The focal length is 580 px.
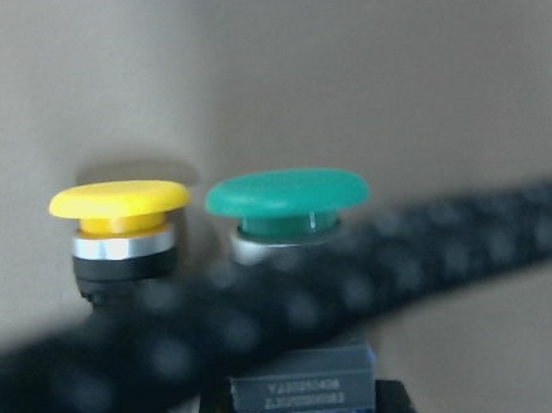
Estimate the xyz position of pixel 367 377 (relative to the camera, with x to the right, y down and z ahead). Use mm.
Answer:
(20, 37, 127)

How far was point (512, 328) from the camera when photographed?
20.0 cm

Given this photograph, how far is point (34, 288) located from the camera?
19.4 cm

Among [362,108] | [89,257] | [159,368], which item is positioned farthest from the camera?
[362,108]

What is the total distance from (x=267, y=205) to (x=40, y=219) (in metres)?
0.096

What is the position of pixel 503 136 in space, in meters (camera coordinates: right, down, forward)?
(0.073, -0.023, 0.190)

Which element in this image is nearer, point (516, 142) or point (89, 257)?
point (89, 257)

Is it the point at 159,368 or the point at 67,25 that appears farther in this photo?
the point at 67,25

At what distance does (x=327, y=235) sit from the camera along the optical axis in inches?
5.31

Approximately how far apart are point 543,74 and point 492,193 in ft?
0.133

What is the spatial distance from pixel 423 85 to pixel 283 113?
4.5 centimetres

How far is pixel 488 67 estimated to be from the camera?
0.187m

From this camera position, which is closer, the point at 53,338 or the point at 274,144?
the point at 53,338

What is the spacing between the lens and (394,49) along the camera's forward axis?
7.29 inches

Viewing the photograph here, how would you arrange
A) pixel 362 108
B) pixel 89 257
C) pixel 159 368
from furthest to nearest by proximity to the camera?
pixel 362 108 → pixel 89 257 → pixel 159 368

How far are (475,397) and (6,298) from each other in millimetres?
164

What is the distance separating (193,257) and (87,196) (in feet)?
0.137

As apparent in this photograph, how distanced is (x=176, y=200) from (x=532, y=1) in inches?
4.98

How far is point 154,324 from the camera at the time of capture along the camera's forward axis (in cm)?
12.5

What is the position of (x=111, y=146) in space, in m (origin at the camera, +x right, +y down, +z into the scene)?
(-0.053, -0.020, 0.188)

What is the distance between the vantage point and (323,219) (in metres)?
0.138

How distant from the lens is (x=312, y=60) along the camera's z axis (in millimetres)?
185

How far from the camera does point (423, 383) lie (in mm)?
203
